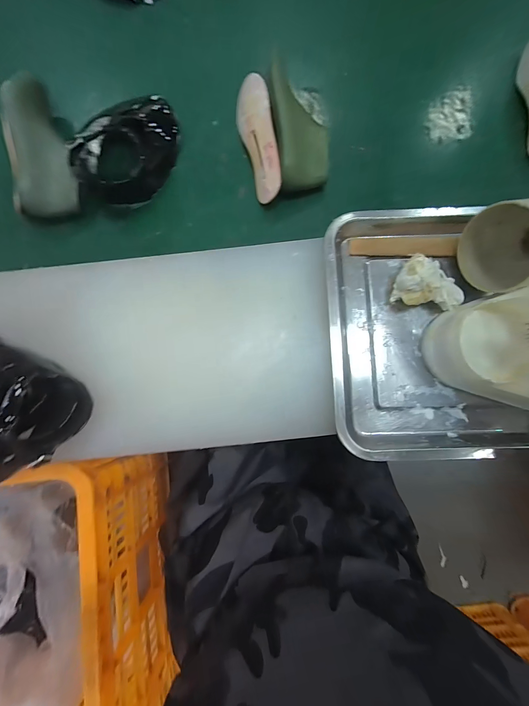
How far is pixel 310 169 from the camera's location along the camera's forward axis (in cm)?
40.1

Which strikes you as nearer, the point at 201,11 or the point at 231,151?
the point at 231,151

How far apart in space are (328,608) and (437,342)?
27.4cm

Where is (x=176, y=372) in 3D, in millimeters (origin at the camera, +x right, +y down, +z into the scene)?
(-110, 25, 364)

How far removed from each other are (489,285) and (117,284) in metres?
0.45

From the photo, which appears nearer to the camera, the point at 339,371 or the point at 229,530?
the point at 339,371

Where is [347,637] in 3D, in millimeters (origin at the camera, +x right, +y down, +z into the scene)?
(58, 201, 207)

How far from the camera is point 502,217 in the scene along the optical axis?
325mm

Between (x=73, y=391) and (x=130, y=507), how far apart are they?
0.26 m

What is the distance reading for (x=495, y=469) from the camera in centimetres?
98.5

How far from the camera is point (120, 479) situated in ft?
1.49

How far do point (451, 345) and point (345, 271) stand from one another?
14.5cm

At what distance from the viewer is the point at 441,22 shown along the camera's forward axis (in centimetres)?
80.7

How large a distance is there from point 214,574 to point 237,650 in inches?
6.81

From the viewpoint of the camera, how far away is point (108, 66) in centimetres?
55.2

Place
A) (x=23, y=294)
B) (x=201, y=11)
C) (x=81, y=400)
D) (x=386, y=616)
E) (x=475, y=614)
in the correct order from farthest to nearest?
(x=475, y=614) → (x=201, y=11) → (x=23, y=294) → (x=81, y=400) → (x=386, y=616)

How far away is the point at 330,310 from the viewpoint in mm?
342

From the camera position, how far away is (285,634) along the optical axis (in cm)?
21.1

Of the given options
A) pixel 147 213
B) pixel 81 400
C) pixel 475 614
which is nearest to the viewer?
pixel 81 400

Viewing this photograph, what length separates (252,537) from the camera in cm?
36.1

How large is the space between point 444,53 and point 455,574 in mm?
1588

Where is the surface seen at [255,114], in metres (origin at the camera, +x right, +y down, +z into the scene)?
(-0.013, -0.331, 0.405)

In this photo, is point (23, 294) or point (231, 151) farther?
point (231, 151)
